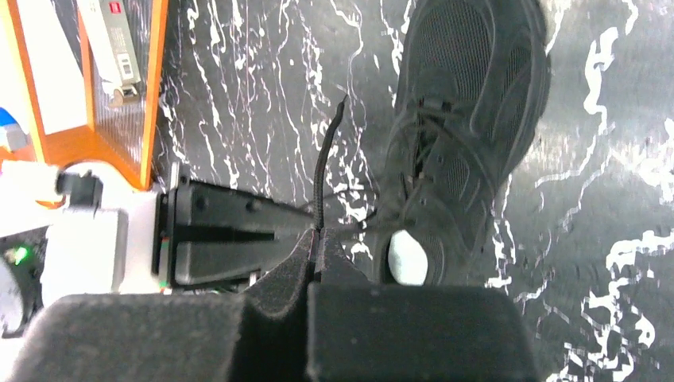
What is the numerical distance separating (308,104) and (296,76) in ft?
0.11

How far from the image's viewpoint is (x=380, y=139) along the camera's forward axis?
349 mm

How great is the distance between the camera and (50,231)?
0.15m

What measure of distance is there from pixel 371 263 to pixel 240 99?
0.876 feet

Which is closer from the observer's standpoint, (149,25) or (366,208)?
(366,208)

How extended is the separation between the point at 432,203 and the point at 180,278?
0.539ft

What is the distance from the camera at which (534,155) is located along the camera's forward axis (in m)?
0.28

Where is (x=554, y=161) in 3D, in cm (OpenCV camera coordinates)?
(17.1, -2.6, 26.9)

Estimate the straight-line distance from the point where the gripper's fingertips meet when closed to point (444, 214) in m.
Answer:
0.12

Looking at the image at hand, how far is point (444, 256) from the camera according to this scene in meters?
0.26

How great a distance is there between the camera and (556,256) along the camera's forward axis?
0.984 ft

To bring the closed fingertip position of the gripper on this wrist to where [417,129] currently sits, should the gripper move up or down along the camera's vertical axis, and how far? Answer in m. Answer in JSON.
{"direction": "up", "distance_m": 0.063}

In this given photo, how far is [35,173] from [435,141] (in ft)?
0.72

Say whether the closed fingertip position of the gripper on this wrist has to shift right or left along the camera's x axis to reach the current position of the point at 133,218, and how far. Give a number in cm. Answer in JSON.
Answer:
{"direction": "left", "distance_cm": 10.5}

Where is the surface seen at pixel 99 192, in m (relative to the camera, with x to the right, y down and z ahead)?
(-0.111, -0.001, 0.159)

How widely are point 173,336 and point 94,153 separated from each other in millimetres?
780

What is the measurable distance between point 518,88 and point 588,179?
100mm

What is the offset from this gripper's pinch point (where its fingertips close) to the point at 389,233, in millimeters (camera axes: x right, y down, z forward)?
(49, 13, 121)

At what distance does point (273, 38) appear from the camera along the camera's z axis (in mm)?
369

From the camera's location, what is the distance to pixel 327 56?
1.123ft

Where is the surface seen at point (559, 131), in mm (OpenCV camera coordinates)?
(167, -47, 258)

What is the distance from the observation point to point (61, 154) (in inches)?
24.44

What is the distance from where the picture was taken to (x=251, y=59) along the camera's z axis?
399 millimetres

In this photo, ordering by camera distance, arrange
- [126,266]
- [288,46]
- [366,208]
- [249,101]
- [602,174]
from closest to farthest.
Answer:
[126,266] < [602,174] < [288,46] < [366,208] < [249,101]

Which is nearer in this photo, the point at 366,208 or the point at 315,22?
the point at 315,22

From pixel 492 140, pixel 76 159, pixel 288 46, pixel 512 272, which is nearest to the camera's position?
pixel 492 140
